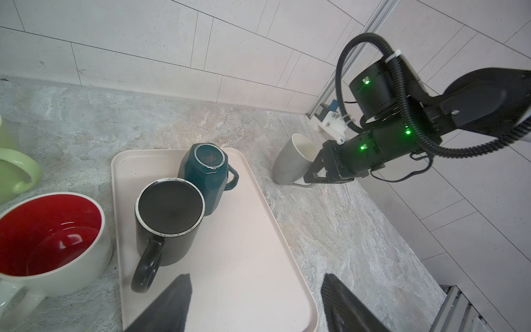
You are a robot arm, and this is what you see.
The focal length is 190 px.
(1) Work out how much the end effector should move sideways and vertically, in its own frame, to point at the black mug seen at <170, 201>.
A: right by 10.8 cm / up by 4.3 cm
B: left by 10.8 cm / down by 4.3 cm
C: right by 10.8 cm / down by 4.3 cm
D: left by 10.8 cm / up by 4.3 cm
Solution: B
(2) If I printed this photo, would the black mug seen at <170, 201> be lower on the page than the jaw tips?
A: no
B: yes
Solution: A
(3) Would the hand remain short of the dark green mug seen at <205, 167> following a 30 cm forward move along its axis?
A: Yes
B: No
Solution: B
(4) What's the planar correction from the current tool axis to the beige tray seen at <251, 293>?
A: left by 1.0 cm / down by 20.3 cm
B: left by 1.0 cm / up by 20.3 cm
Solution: A
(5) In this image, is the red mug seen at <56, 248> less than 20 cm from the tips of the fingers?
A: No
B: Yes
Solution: A
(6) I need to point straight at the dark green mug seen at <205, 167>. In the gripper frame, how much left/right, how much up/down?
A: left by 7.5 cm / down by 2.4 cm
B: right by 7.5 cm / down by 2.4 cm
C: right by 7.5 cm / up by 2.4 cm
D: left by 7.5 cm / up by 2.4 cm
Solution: A
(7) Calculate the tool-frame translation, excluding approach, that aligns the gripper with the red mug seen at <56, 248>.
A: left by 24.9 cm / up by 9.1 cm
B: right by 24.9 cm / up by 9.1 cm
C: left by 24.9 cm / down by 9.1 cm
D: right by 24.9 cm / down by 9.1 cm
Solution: C
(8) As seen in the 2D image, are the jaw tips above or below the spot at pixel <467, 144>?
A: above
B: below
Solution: B
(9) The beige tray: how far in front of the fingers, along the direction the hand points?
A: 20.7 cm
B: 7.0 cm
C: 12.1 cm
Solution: C
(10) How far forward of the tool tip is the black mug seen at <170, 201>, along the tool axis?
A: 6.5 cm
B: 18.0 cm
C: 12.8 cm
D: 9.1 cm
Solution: C
